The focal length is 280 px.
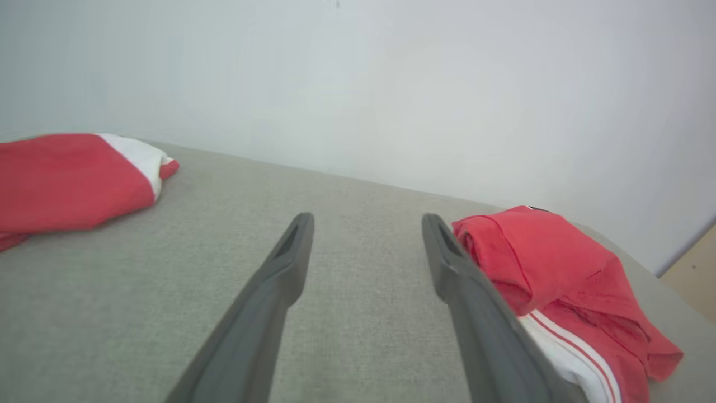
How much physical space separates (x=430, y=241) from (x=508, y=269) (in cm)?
16.8

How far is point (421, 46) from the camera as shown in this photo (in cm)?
52.7

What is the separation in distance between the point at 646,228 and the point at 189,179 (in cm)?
132.2

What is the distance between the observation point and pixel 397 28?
50.6 centimetres

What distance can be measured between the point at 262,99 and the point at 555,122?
670mm

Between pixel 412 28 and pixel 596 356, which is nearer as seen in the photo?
pixel 596 356

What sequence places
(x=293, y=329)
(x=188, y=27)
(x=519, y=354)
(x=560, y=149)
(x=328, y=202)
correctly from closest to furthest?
(x=519, y=354), (x=293, y=329), (x=328, y=202), (x=188, y=27), (x=560, y=149)

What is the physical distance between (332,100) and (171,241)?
0.408 m

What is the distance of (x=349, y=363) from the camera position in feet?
0.620

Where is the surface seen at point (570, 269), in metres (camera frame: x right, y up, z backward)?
(0.185, -0.065, -0.233)

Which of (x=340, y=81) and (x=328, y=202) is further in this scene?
(x=340, y=81)

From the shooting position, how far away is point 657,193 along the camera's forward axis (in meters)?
0.821

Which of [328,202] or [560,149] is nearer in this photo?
[328,202]

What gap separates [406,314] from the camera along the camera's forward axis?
23.5cm

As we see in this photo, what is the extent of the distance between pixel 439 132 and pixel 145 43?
0.590m

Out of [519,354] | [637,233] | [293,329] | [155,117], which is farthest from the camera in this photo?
[637,233]

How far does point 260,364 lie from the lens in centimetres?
6.0

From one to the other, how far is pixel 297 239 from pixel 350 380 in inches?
5.61

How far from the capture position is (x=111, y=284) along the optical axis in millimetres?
189

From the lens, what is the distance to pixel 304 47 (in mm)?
499

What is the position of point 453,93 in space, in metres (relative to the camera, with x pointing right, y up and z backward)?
(0.206, 0.214, -0.581)

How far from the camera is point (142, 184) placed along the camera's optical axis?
0.809 feet

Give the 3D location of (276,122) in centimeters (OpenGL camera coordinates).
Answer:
(-16.5, 14.7, -55.8)
